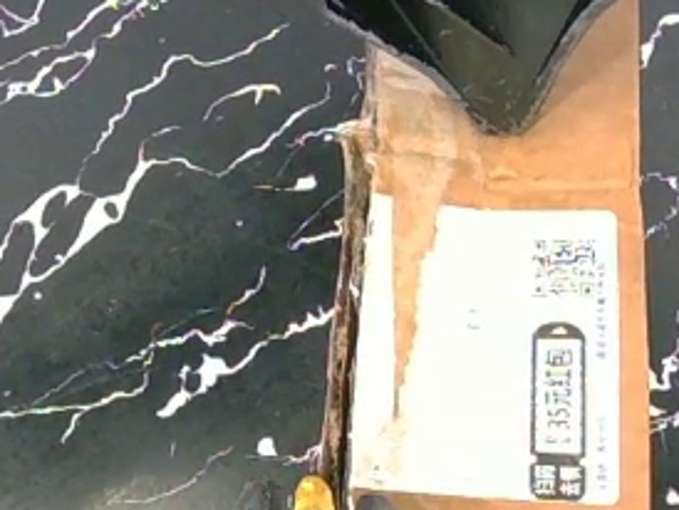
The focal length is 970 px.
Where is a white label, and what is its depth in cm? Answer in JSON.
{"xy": [501, 412], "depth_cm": 22.7}
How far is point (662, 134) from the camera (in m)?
0.328
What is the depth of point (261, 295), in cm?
31.8
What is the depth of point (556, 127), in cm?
24.6
